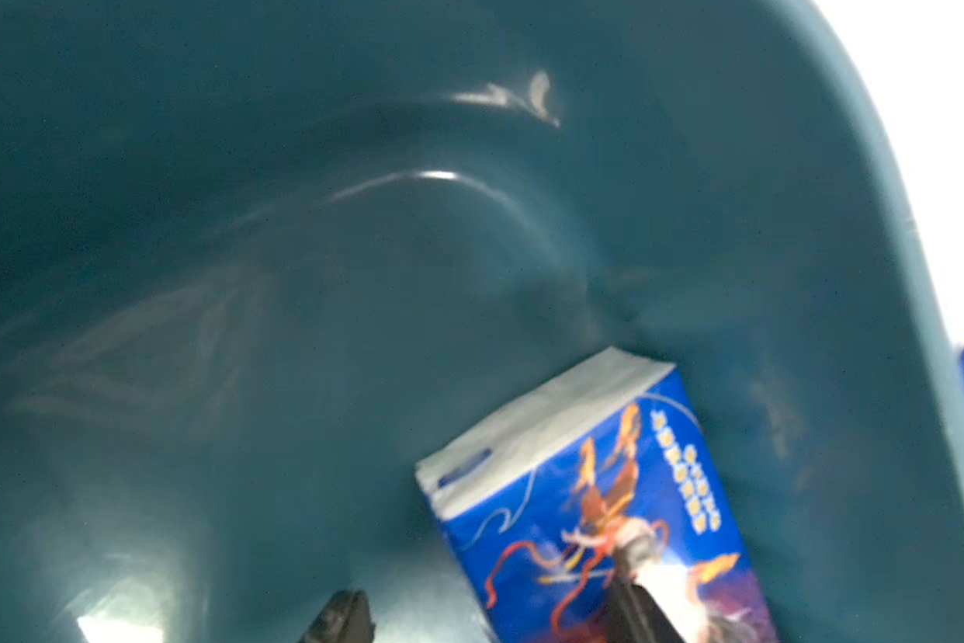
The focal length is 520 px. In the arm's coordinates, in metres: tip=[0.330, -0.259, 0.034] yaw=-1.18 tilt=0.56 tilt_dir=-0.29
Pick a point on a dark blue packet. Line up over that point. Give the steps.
Dark blue packet: pixel (550, 488)
Spot straight below the gripper: (475, 607)
Error right in the image ~ 0.010 m
Error up in the image ~ 0.022 m
Image right, in the arm's axes = (cos(yaw), sin(yaw)) = (cos(-1.18), sin(-1.18)) = (0.381, -0.925)
Image up, in the arm's axes = (-sin(yaw), cos(yaw)) = (0.925, 0.381)
Move = error right * image right + error up * image up = 0.010 * (0.381, -0.925) + 0.022 * (0.925, 0.381) = (0.024, -0.001) m
Target = tip + move = (0.330, -0.259) + (0.024, -0.001) = (0.354, -0.260) m
Distance to move = sqrt(0.024**2 + (-0.001)**2) = 0.024 m
Lined up already (within 0.02 m)? 0.024 >= 0.02, so no
